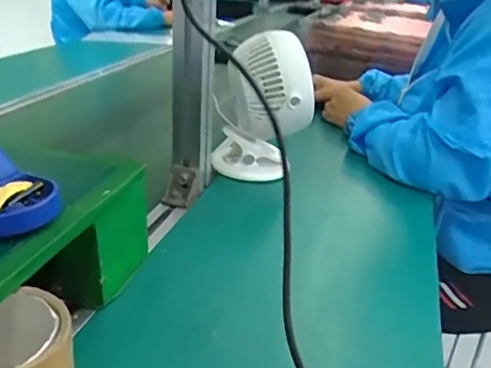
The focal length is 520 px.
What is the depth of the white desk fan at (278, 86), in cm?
73.9
